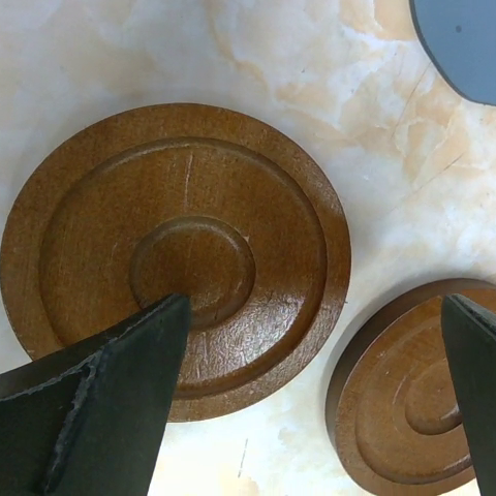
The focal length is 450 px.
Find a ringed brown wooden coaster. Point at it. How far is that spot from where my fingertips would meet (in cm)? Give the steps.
Where the fingertips would meet: pixel (312, 306), depth ≈ 14.9 cm
Ringed brown wooden coaster: pixel (178, 202), depth ≈ 13.7 cm
Forward = object depth - fingertip depth = 13.7 - 14.9 = -1.2 cm
Right of the fingertips ≈ -4.1 cm
Down from the fingertips ≈ -3.4 cm
Straight-line distance = sqrt(forward^2 + right^2 + down^2) = sqrt((-1.2)^2 + (-4.1)^2 + (-3.4)^2) = 5.5 cm
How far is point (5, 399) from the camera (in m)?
0.06
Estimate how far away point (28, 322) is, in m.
0.13
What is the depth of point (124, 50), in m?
0.13
